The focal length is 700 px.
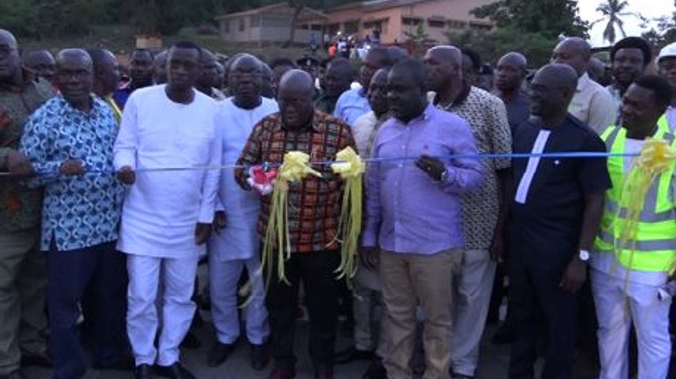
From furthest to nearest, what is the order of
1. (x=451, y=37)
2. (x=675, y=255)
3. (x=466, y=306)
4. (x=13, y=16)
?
(x=13, y=16) > (x=451, y=37) > (x=466, y=306) > (x=675, y=255)

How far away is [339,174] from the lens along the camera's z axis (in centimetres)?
404

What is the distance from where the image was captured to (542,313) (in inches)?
162

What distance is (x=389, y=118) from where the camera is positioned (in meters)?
4.17

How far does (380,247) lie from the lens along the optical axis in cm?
409

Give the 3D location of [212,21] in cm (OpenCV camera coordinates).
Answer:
(-934, -1252, 5158)

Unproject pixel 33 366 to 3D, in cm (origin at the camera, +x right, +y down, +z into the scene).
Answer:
(-205, 119, 468)

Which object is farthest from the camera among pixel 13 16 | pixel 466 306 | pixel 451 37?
pixel 13 16

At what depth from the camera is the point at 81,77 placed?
13.3 feet

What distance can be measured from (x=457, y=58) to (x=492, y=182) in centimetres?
78

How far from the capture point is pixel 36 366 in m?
4.68

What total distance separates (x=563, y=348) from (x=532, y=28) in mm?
27815

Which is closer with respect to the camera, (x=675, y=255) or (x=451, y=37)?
(x=675, y=255)

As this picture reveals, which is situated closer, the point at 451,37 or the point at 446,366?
the point at 446,366

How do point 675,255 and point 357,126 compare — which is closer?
point 675,255

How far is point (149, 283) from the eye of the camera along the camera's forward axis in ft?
14.2

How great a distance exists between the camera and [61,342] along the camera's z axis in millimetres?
4143

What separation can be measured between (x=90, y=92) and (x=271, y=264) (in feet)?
5.09

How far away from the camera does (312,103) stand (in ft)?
13.7

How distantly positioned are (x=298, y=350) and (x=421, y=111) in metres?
2.17

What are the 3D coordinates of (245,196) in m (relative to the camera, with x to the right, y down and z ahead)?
(-0.62, 0.05, 4.62)

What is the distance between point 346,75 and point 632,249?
123 inches

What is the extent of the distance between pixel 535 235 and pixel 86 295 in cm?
313
